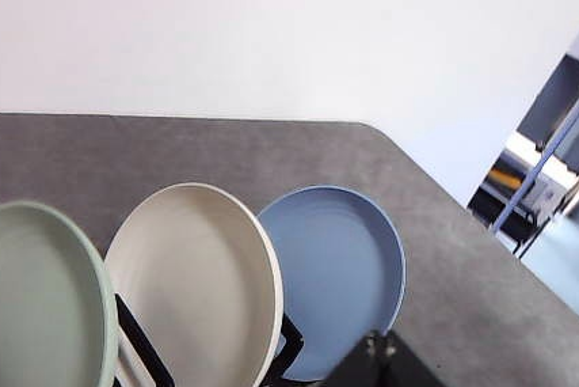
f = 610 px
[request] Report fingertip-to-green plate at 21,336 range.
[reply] 38.1 centimetres
